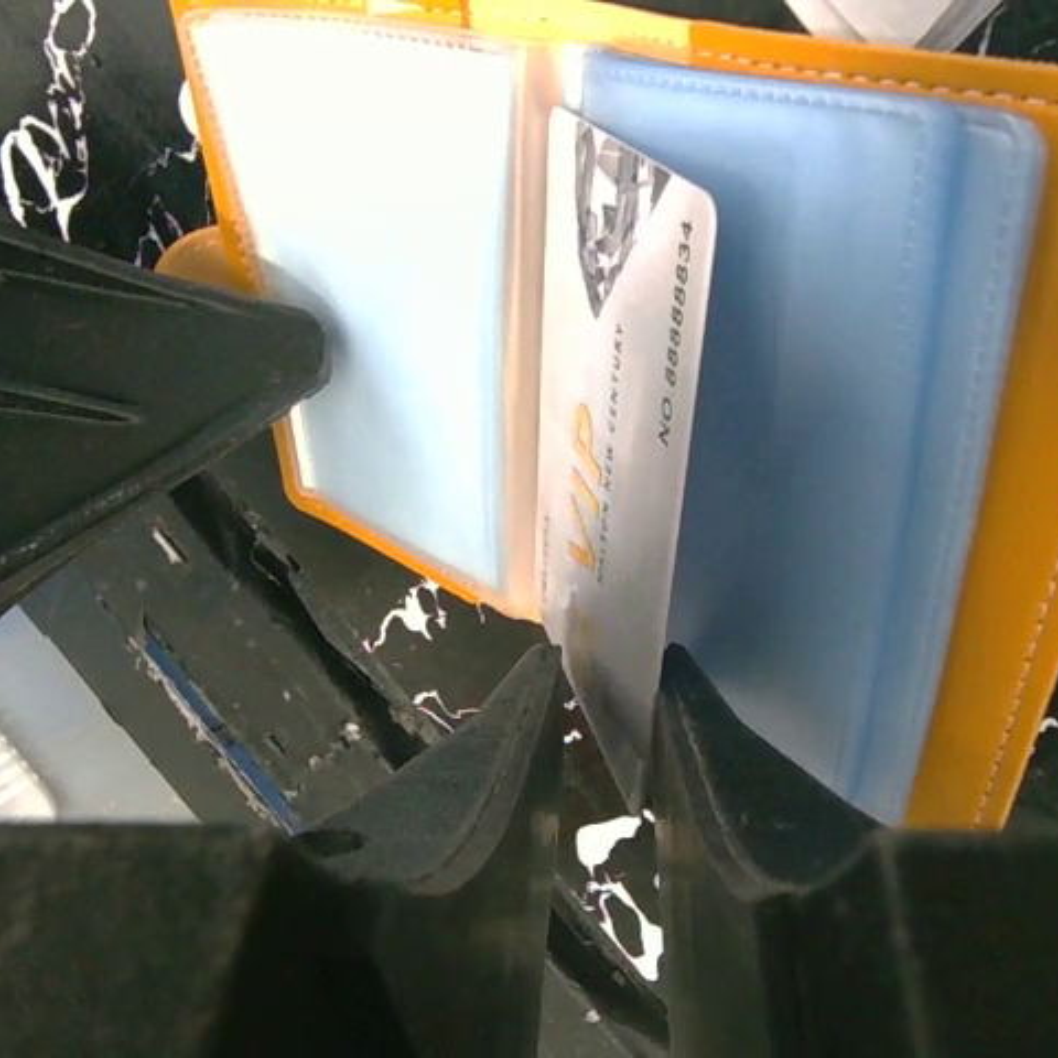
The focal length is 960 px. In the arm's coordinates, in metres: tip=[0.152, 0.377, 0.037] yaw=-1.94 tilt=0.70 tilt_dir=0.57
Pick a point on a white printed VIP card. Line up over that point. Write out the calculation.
White printed VIP card: at (631, 221)
Going straight down, the gripper lands at: (675, 600)
Gap right in the picture ≈ 0.007 m, after correcting for the viewing angle (in raw pixels, the point is left of the landing spot)
Gap up in the picture ≈ 0.067 m
Picture right, in the arm's axes = (cos(yaw), sin(yaw)) = (cos(-1.94), sin(-1.94)) = (-0.361, -0.933)
Picture up, in the arm's axes = (-sin(yaw), cos(yaw)) = (0.933, -0.361)
Move = gap right × picture right + gap up × picture up = 0.007 × (-0.361, -0.933) + 0.067 × (0.933, -0.361) = (0.060, -0.031) m
Goal = tip + move = (0.152, 0.377) + (0.060, -0.031) = (0.212, 0.346) m
Distance to move = √(0.060² + (-0.031)²) = 0.068 m
Lined up before moving (within 0.02 m)? 0.068 ≥ 0.02, so no
